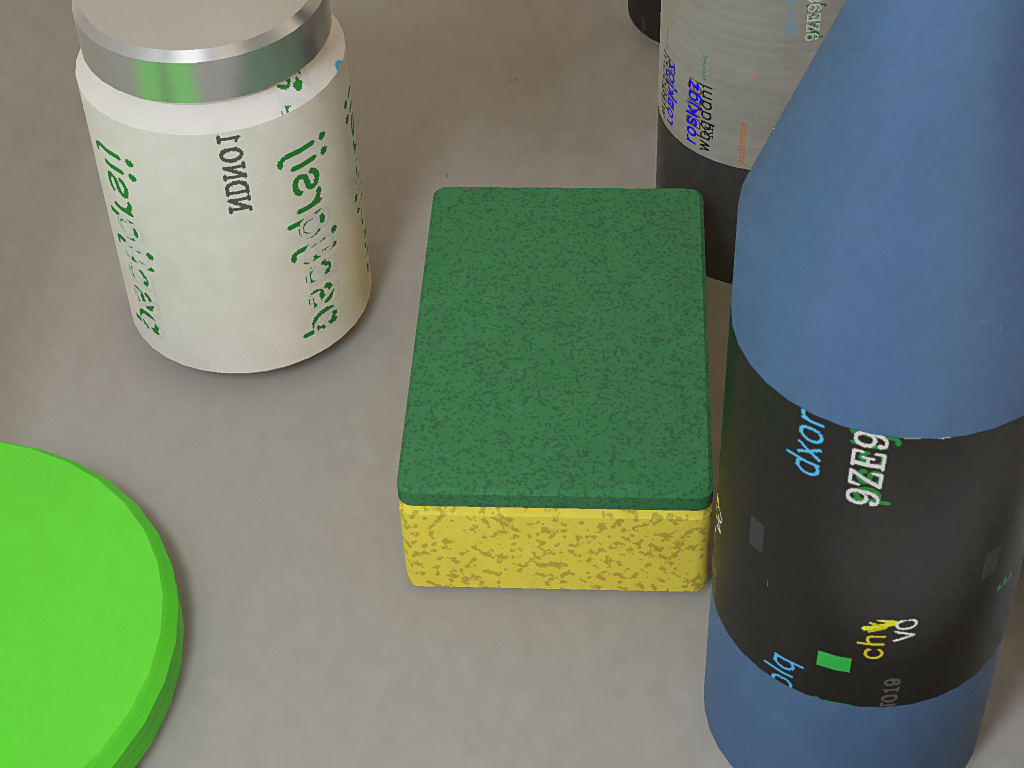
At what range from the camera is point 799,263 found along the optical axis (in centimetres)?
29.7

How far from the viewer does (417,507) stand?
41.6 cm

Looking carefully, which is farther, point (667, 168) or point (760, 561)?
point (667, 168)

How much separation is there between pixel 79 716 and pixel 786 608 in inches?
6.04

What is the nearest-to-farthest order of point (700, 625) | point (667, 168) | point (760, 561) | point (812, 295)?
1. point (812, 295)
2. point (760, 561)
3. point (700, 625)
4. point (667, 168)

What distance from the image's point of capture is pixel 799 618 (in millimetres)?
348

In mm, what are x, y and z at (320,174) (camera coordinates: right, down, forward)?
(-46, -51, 451)

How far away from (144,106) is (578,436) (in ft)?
0.412

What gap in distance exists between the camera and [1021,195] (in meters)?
0.283

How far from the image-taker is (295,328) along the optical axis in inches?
18.69

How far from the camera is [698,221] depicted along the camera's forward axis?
1.551 ft

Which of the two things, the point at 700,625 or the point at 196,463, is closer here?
the point at 700,625

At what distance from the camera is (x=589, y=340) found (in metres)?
0.443

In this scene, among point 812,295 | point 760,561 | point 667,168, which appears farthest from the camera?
point 667,168

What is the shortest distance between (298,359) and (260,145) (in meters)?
0.070

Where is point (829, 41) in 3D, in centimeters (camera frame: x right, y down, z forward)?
(4.9, -5.3, 29.0)

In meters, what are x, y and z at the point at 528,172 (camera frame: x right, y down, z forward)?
(0.005, -0.062, 0.546)

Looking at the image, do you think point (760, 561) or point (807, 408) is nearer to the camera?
point (807, 408)

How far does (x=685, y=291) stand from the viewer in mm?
454

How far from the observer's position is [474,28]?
0.600 m

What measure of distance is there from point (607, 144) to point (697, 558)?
0.569 ft

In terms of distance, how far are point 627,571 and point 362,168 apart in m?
0.178

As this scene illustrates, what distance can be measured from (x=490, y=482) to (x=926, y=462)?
0.125 meters
